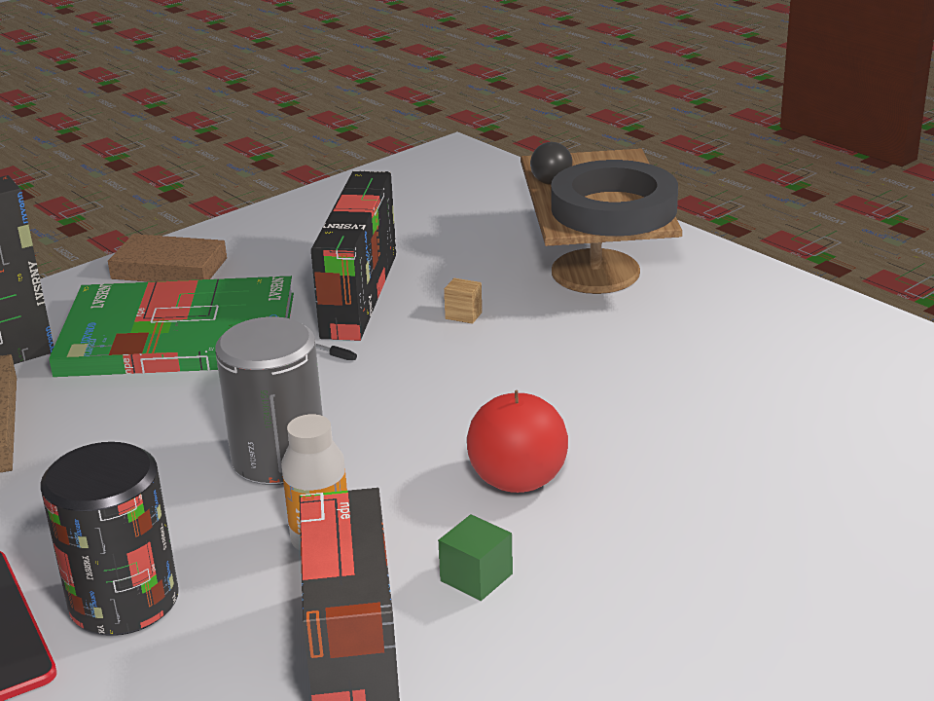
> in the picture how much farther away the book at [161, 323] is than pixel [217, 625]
Along the optical axis, the book at [161, 323] is offset behind pixel [217, 625] by 0.32 metres.
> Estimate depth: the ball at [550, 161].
The distance from the camera to the ball at [550, 161] comes out to 1.31 metres.
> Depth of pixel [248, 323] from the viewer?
Pixel [248, 323] sits 1.07 metres from the camera.
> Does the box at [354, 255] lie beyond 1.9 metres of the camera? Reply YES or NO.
NO
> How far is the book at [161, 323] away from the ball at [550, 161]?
The straight-line distance between the book at [161, 323] and the ball at [550, 161] is 0.38 metres.
